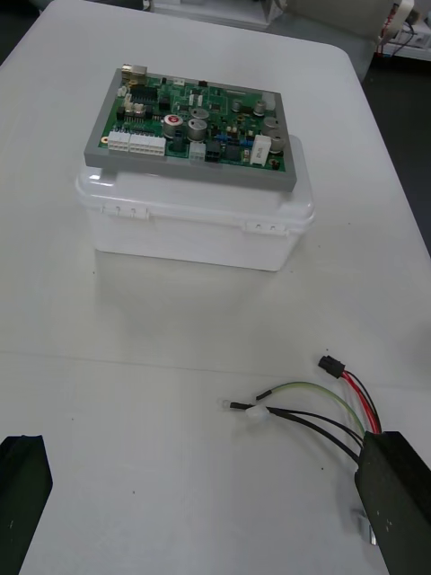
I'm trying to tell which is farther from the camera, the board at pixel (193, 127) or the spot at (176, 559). The board at pixel (193, 127)
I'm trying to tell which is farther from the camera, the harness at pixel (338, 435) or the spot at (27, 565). The harness at pixel (338, 435)
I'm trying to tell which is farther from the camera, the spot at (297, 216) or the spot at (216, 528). The spot at (297, 216)
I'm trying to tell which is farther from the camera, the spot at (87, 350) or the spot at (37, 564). The spot at (87, 350)
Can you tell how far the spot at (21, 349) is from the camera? 13.8 inches
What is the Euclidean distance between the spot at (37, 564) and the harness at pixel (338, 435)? 10.9 inches
